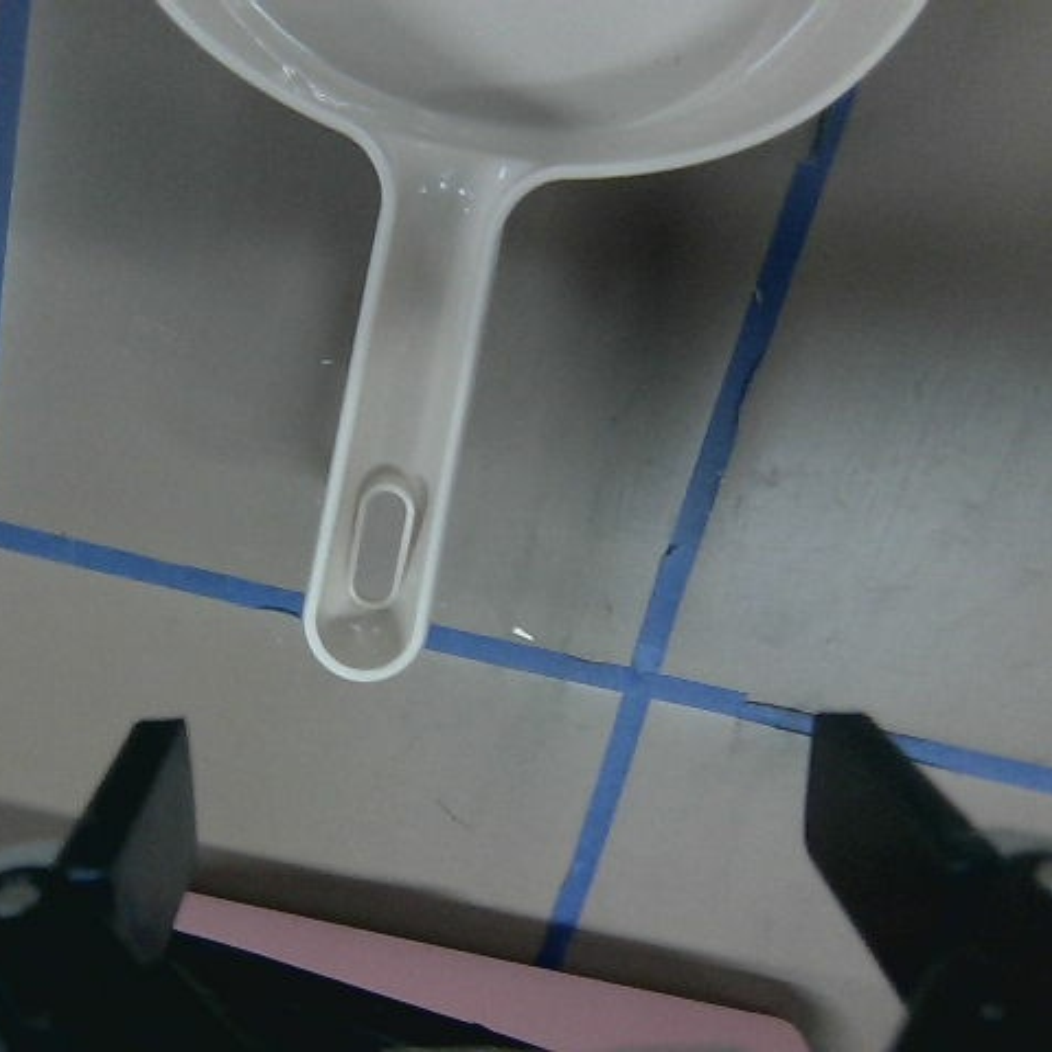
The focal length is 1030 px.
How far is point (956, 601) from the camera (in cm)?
34.7
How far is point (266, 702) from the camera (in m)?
0.370
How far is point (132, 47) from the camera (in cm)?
30.5
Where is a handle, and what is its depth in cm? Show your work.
Pixel: (446, 198)
Edge pixels: (342, 675), (452, 149)
Span in the image = √((452 − 342)² + (675 − 149)²) = 537 px
Real span ≈ 15.3 cm
Distance from the camera = focal length × real span / span in the image = 1030 × 15.3 / 537 = 29.3 cm
